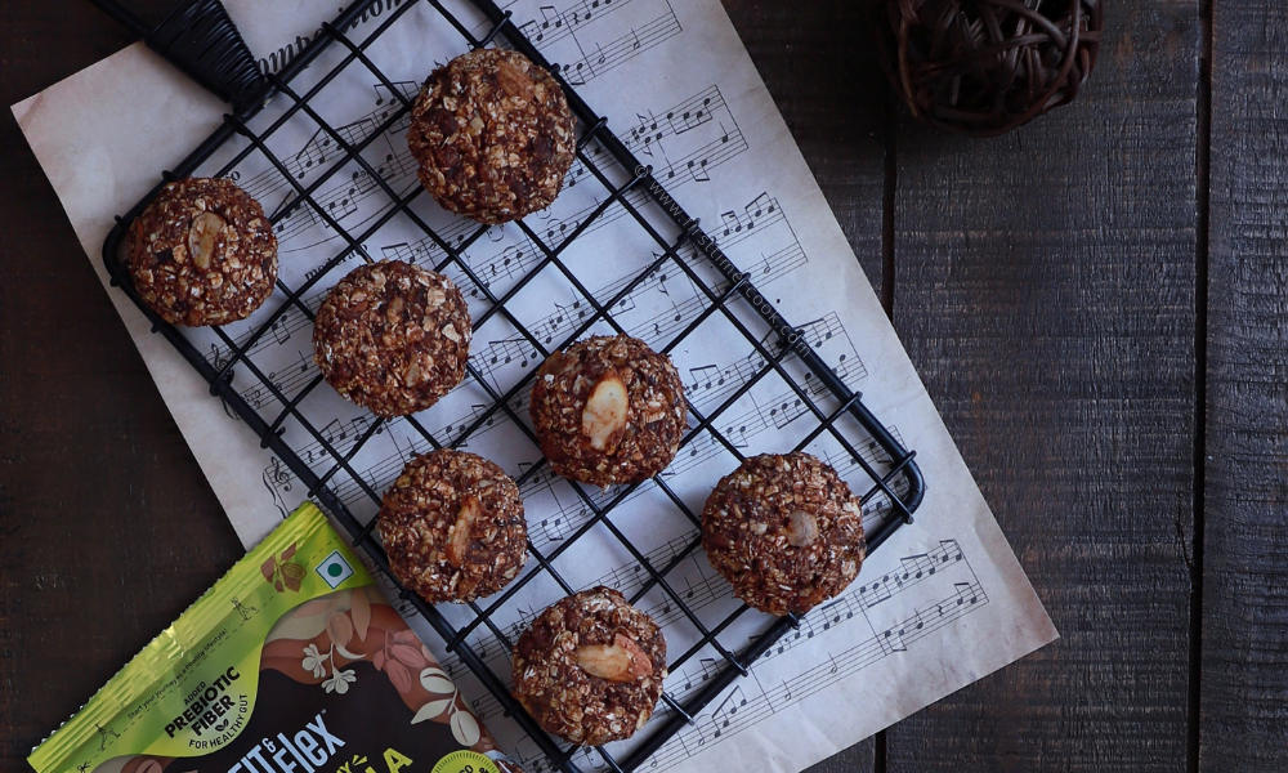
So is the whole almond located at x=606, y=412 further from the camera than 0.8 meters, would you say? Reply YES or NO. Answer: NO.
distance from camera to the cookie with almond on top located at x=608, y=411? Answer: 35.1 centimeters.
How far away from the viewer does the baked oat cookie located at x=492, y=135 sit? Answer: 35.0 centimeters.
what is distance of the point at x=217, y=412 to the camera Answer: 38.3 centimeters.
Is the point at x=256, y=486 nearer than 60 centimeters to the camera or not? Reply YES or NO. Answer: YES.
